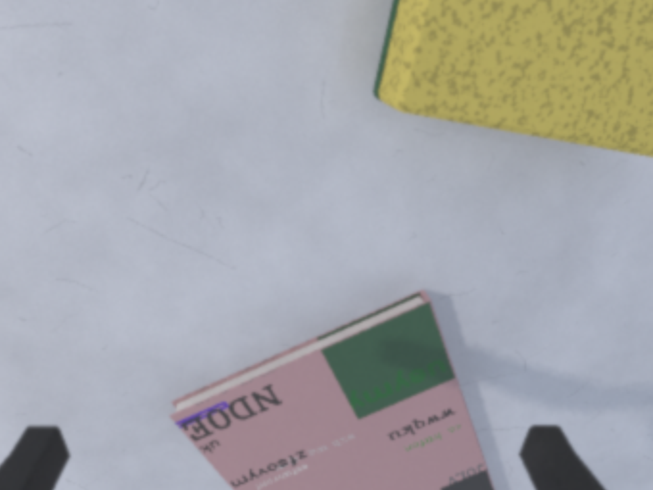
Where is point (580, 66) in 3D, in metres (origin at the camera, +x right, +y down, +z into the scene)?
(0.073, -0.050, 0.146)

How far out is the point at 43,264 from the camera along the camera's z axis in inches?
6.52

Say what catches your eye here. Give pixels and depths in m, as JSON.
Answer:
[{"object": "book", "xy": [350, 444], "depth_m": 0.218}]

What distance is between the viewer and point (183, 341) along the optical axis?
18.9 cm

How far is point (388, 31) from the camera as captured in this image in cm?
15.4

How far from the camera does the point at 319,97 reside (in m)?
0.16

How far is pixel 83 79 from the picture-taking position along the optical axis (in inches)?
5.77

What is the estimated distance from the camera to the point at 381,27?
0.16 meters

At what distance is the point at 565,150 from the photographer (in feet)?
0.61

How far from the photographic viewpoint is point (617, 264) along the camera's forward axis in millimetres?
214
